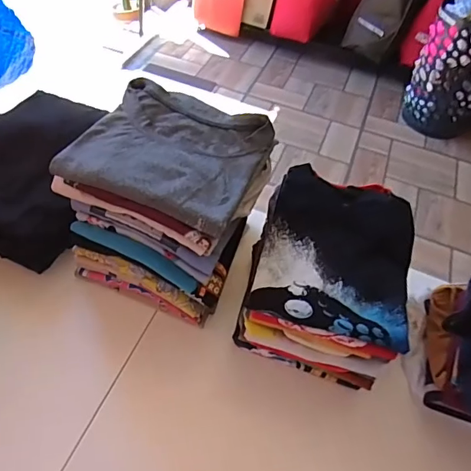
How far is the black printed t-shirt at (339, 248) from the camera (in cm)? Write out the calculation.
Edge pixels: (245, 299), (408, 340)
Physical span ≈ 20.6 cm
Span in the image = √((408 − 245)² + (340 − 299)²) = 168 px
Focal length ≈ 450 px
Depth = focal length × physical span ÷ span in the image = 450 × 20.6 ÷ 168 = 55.2 cm
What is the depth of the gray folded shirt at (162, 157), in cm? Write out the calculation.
Edge pixels: (61, 151), (235, 218)
Physical span ≈ 23.1 cm
Span in the image = √((235 − 61)² + (218 − 151)²) = 186 px
Depth = focal length × physical span ÷ span in the image = 450 × 23.1 ÷ 186 = 55.9 cm
